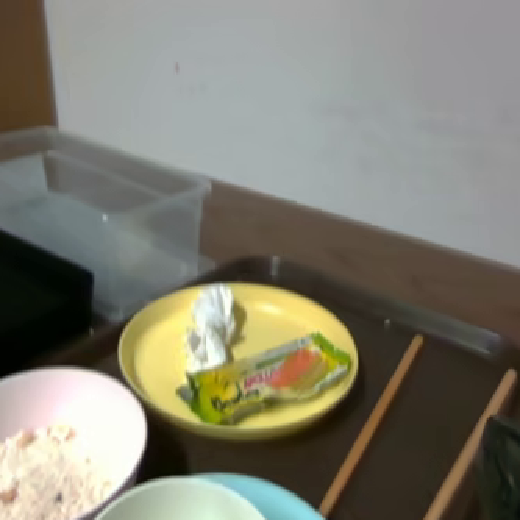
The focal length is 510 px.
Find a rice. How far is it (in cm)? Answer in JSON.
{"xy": [42, 481], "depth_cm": 28.7}
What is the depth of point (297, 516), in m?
0.23
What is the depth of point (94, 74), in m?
0.91
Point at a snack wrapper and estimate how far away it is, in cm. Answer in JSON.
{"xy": [230, 391], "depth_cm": 36.1}
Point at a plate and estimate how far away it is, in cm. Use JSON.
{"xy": [281, 317], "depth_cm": 45.4}
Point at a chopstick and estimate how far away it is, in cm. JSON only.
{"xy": [363, 442], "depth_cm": 33.4}
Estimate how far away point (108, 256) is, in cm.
43.4
